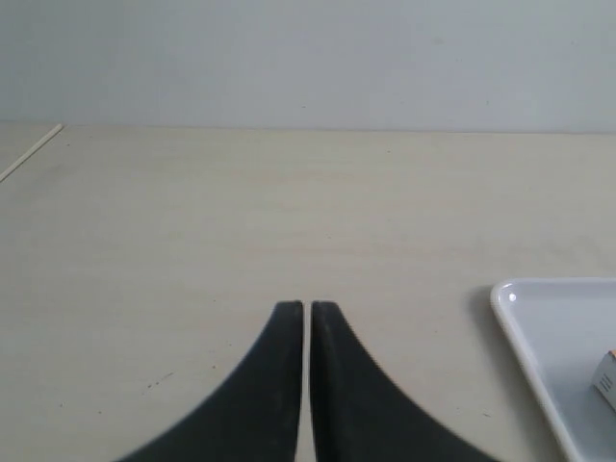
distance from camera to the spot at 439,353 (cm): 33.3
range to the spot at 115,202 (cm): 50.3
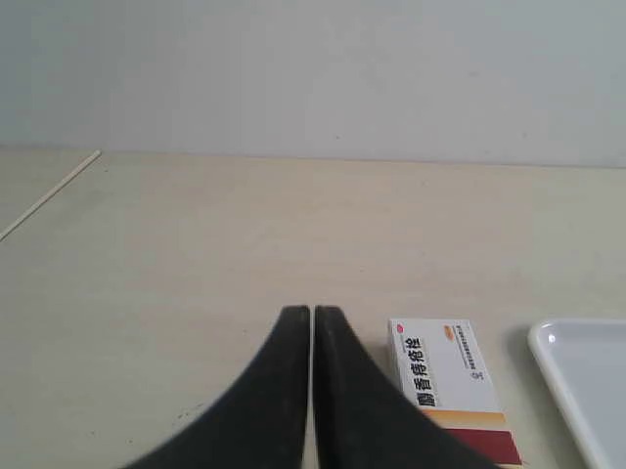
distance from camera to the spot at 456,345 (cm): 32.1
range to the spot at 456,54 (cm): 58.2
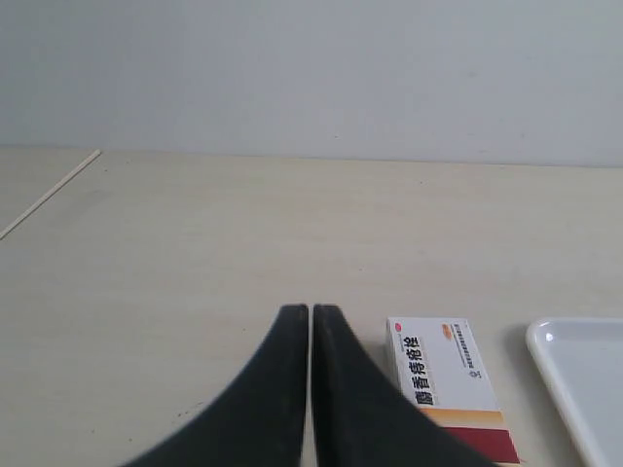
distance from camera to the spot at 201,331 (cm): 38.3
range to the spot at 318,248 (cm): 48.1
